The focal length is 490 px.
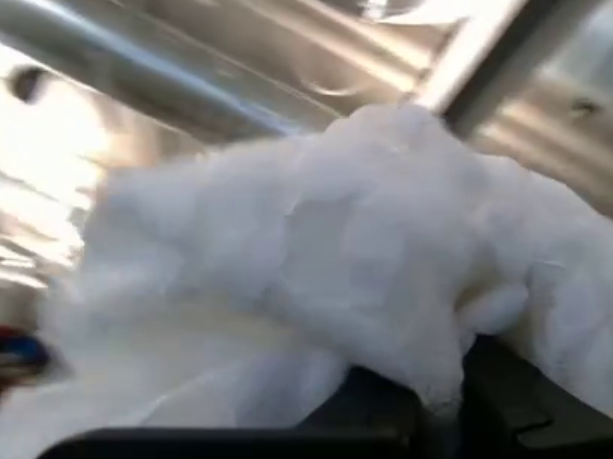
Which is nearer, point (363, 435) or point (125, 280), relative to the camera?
point (363, 435)

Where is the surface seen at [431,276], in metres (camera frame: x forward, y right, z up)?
(0.080, 0.021, -0.008)

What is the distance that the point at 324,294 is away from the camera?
0.08 m

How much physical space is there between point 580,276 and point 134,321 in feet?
0.28

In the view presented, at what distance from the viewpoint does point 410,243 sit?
0.08m

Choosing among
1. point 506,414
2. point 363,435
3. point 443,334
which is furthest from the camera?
point 443,334

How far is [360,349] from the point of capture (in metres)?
0.08

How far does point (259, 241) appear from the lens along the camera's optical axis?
8.7cm

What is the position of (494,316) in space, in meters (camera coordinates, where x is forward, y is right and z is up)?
(0.085, 0.035, -0.016)

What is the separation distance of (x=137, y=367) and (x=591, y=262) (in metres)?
0.09

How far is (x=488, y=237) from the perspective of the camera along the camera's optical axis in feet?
0.29

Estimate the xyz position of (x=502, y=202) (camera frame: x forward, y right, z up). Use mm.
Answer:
(94, 39, 6)

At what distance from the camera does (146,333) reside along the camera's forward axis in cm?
9.5

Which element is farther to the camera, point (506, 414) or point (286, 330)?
point (286, 330)

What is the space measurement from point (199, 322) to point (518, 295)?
0.06 metres

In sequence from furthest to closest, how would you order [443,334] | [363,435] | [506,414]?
[443,334] > [506,414] > [363,435]

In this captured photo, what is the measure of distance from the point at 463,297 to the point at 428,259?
12mm

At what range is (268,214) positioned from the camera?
90mm

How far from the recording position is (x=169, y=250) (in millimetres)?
95

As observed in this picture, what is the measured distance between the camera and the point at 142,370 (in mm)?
90

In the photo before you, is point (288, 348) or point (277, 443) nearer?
point (277, 443)
